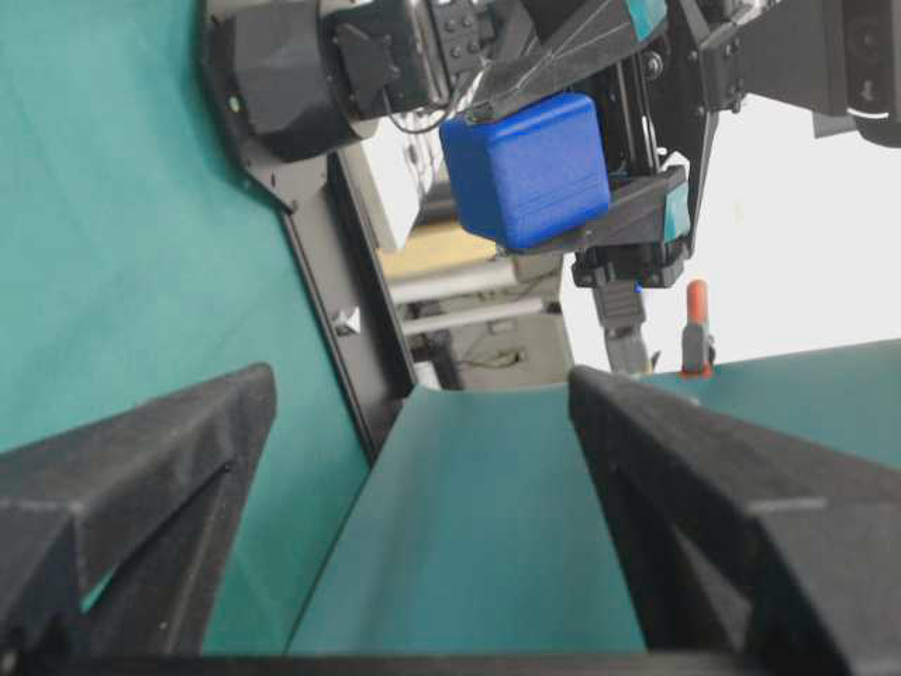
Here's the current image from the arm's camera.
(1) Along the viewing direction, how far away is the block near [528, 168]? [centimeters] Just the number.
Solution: 28.5
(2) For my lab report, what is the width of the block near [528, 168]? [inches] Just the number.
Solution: 2.1
